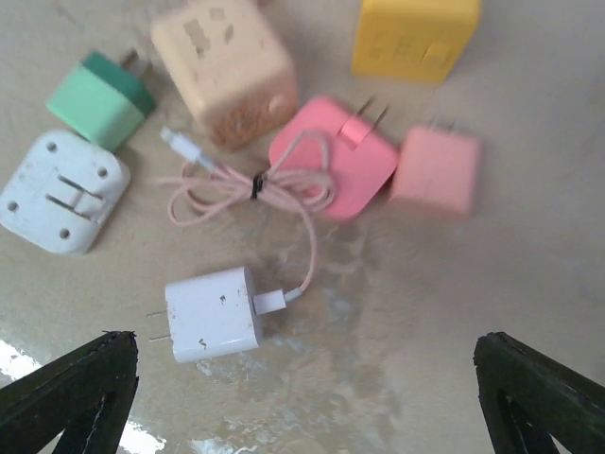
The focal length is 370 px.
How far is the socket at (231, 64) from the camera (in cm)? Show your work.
Physical span ≈ 5.6 cm
Opposite edges: (179, 93), (279, 39)
Span in the image = sqrt((279 - 179)^2 + (93 - 39)^2) = 114 px
Depth = focal length * physical span / span in the image = 370 * 5.6 / 114 = 18.2 cm
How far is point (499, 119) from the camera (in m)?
0.23
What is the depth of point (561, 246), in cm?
21.8
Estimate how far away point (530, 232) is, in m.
0.22
